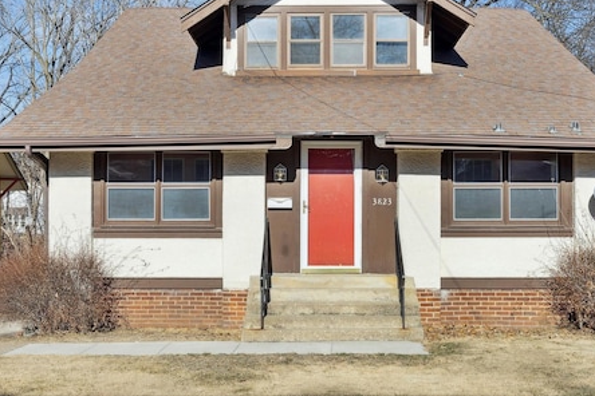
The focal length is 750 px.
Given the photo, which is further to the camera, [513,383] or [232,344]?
[232,344]

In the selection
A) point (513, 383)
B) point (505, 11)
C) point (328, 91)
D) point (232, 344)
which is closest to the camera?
point (513, 383)

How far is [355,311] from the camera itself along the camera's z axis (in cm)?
1145

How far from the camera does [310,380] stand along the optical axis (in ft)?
27.2

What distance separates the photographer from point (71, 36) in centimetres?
2977

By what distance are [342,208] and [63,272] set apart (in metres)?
4.58

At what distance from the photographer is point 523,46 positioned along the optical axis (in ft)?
51.4

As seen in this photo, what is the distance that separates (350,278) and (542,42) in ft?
24.4

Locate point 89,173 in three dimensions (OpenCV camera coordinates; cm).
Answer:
(-346, -41, 1254)

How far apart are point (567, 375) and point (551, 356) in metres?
1.13

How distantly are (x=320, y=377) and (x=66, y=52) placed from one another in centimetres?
2458

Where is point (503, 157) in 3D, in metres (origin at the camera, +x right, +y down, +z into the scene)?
(3.45, -0.69, 12.51)

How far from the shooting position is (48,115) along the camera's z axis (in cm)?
1287

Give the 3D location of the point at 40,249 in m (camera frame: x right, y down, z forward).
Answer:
(-4.05, 0.81, 11.97)

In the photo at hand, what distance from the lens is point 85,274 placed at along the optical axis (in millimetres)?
11896

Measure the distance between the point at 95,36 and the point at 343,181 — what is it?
67.4 ft

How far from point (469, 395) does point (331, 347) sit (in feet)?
10.1

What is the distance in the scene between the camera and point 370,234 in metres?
12.5

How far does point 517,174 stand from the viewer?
1252 cm

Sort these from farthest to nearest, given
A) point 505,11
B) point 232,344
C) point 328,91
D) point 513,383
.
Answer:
1. point 505,11
2. point 328,91
3. point 232,344
4. point 513,383

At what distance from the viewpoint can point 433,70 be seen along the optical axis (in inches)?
565

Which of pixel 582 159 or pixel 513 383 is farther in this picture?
pixel 582 159
